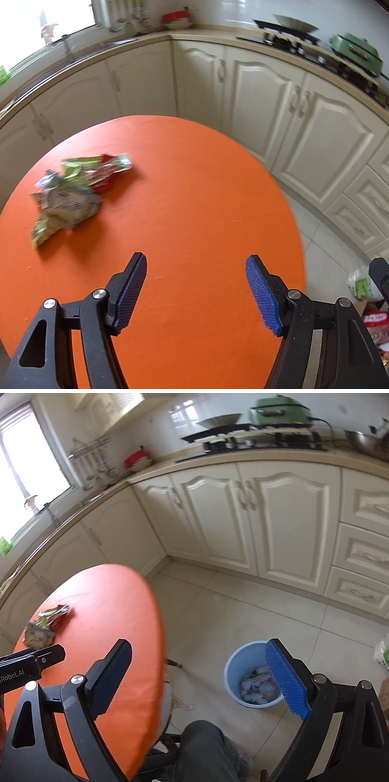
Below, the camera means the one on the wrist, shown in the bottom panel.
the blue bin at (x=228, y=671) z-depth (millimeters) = 558
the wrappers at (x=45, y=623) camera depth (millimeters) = 285
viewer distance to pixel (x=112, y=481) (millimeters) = 1302
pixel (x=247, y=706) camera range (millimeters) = 443
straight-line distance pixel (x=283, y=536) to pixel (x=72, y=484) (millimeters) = 1631
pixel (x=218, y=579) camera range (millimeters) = 1152
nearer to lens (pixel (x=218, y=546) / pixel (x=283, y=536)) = pixel (x=283, y=536)
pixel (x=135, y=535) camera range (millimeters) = 1148
